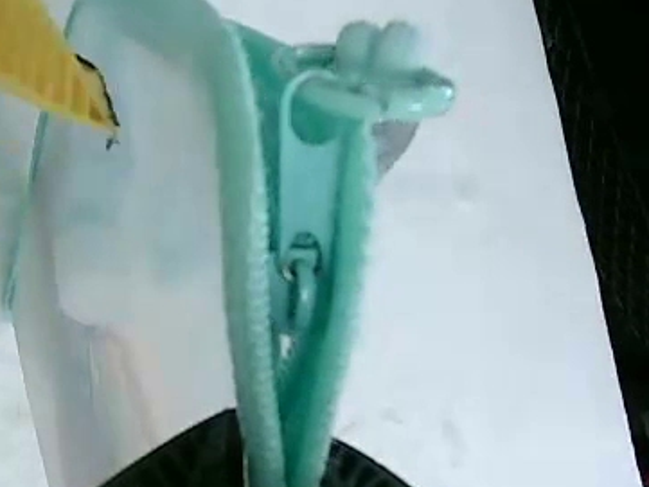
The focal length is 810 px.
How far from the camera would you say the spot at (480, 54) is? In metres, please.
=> 0.425 meters, roughly.
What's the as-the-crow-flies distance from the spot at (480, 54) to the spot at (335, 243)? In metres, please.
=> Straight line: 0.321 meters.
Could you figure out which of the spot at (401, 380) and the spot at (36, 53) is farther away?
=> The spot at (401, 380) is further.
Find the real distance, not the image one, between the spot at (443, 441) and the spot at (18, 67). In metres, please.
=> Around 0.306 meters, point to point.
